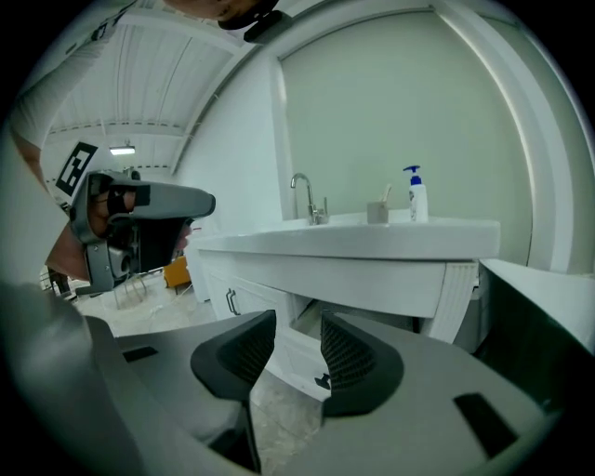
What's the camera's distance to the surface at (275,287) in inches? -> 13.1 inches.
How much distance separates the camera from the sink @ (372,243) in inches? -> 7.2 inches.
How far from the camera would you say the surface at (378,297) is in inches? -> 7.6 inches.
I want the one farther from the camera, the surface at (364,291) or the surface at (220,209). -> The surface at (220,209).
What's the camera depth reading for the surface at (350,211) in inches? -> 33.2 inches.
